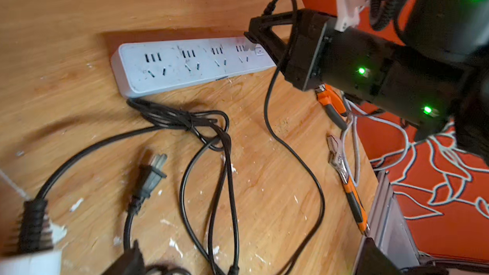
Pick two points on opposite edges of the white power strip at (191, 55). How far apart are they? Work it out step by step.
Real size ≈ 4.7 cm
Edge pixels: (188, 39), (197, 84)
Apparent size = √((197 - 188)² + (84 - 39)²) = 46 px
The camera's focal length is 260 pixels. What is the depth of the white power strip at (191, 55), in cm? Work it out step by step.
Distance = focal length · real size / apparent size = 260 · 4.7 / 46 = 26.6 cm
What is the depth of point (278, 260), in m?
0.345
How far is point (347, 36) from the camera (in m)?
0.246
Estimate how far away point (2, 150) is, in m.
0.181
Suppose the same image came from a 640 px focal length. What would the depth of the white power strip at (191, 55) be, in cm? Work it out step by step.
Distance = focal length · real size / apparent size = 640 · 4.7 / 46 = 65.4 cm
